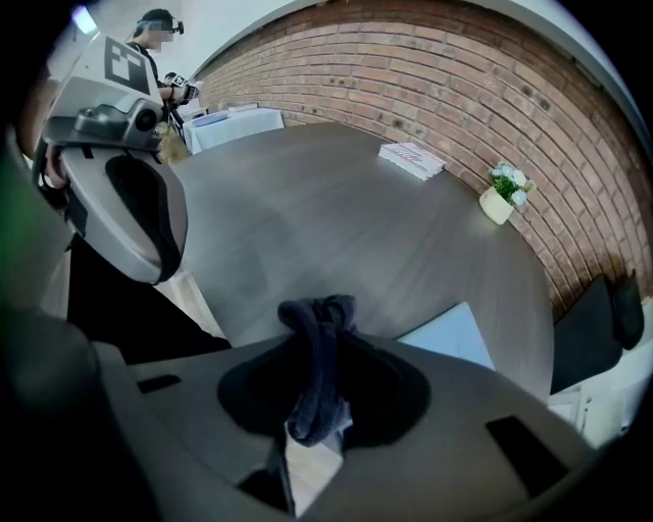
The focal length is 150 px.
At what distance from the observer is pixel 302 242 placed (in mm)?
206

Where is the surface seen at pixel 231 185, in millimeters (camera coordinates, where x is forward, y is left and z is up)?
(265, 191, 149)

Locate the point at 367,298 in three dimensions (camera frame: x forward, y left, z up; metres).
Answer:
(0.173, -0.049, -0.046)

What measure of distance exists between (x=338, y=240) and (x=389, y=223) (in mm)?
102

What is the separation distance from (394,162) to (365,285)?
430mm

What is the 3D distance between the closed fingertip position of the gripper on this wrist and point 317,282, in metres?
0.075

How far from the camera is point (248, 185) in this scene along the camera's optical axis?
26.7cm

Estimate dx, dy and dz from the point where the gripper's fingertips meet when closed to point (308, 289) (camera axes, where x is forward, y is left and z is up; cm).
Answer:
(6.5, 1.2, 1.8)

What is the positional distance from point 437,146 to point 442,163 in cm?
10.4

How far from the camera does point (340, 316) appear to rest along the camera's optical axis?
103 millimetres

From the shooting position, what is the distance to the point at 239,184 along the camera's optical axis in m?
0.268

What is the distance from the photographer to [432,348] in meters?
0.137

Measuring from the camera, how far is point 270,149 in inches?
14.61

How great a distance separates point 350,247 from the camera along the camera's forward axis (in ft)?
0.689

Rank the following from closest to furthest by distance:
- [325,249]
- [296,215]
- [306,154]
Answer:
1. [325,249]
2. [296,215]
3. [306,154]

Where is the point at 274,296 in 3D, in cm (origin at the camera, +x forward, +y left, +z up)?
(16.3, 5.6, -4.2)

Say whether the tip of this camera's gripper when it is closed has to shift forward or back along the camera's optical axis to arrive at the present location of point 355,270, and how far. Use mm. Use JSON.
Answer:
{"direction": "forward", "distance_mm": 85}

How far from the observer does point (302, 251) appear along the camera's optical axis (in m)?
0.198

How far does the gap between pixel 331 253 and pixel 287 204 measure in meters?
0.118

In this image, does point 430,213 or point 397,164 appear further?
point 397,164

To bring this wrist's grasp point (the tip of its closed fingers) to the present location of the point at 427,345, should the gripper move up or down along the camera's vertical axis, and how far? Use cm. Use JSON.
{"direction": "down", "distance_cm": 4.3}

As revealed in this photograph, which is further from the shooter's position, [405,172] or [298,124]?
[298,124]

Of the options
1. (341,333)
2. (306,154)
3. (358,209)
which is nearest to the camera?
(341,333)

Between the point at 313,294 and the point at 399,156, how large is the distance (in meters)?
0.470

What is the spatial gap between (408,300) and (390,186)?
10.53 inches

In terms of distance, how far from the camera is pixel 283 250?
0.195 meters

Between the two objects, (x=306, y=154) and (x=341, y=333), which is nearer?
(x=341, y=333)
